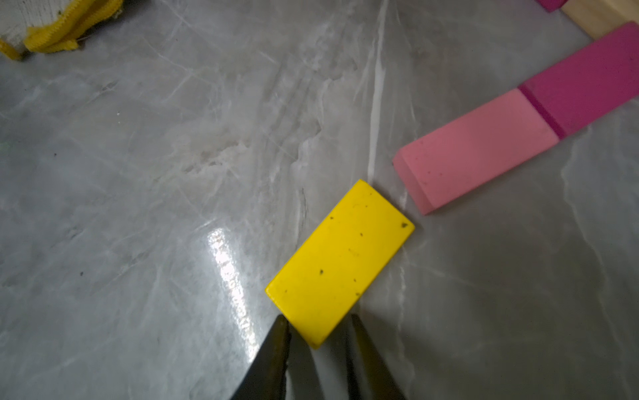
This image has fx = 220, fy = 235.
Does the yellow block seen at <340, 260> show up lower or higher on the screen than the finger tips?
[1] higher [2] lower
[1]

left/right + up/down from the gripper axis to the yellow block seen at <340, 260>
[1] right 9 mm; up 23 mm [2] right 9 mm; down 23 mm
[1]

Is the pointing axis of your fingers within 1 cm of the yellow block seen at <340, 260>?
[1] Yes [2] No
[2]

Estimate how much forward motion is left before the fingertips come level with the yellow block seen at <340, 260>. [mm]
13 mm

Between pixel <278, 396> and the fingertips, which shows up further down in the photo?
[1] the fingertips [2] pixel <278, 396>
[2]

